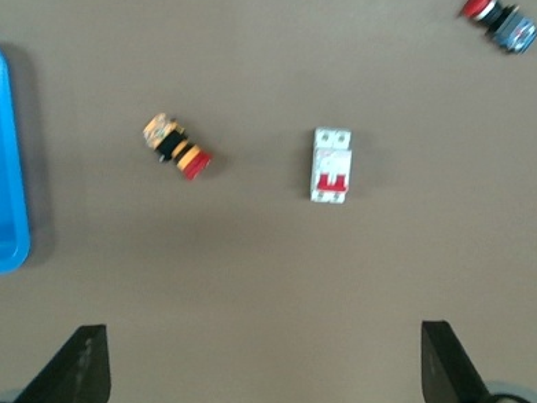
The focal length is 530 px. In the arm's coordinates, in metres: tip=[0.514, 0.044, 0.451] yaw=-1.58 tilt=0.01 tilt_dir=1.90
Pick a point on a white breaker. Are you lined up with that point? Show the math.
White breaker: pixel (331, 162)
Where the gripper would land: (291, 142)
Gap right in the picture ≈ 0.043 m
Gap up in the picture ≈ -0.014 m
Picture right, in the arm's axes = (cos(yaw), sin(yaw)) = (cos(-1.58), sin(-1.58)) = (-0.009, -1.000)
Picture up, in the arm's axes = (-sin(yaw), cos(yaw)) = (1.000, -0.009)
Move = gap right × picture right + gap up × picture up = 0.043 × (-0.009, -1.000) + (-0.014) × (1.000, -0.009) = (-0.014, -0.043) m
New position = tip + move = (0.514, 0.044) + (-0.014, -0.043) = (0.500, 0.001) m
Distance to move = √((-0.014)² + (-0.043)²) = 0.045 m
Lined up (within 0.02 m)? 0.045 ≥ 0.02, so no
